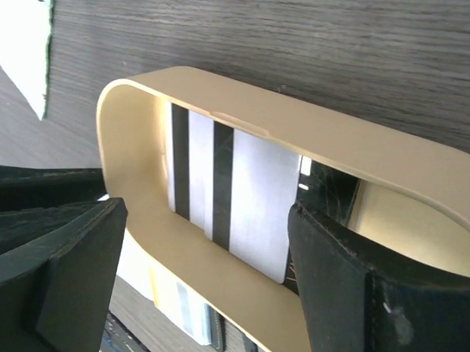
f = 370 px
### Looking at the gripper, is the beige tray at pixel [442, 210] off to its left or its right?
Right

